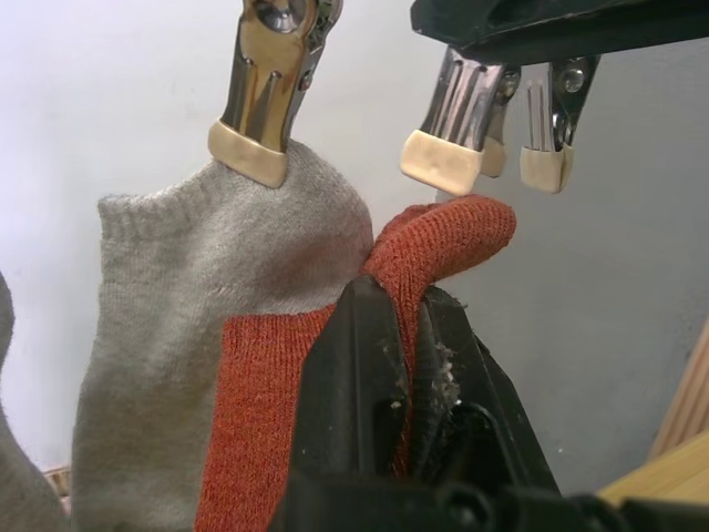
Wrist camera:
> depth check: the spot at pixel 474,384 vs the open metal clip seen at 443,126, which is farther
the open metal clip seen at 443,126
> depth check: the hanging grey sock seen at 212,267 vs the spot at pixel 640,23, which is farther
the hanging grey sock seen at 212,267
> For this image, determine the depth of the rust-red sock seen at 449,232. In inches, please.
3.6 inches
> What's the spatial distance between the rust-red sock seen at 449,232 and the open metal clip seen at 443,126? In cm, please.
3.1 centimetres
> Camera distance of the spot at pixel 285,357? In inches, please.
3.9 inches
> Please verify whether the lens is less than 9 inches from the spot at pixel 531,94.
yes
